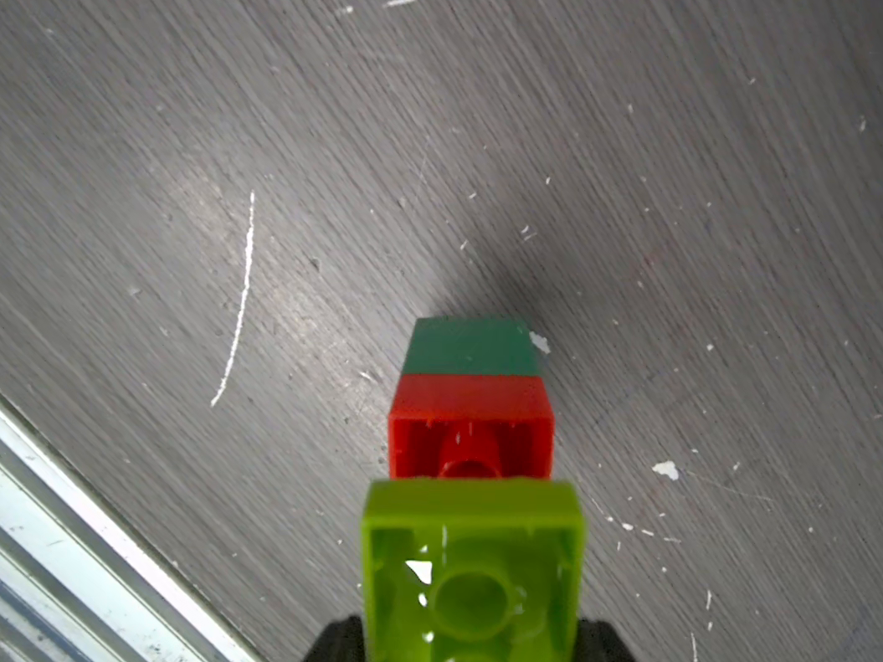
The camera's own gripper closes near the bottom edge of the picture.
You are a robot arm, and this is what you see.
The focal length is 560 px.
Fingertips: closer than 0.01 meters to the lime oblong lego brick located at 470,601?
Nope
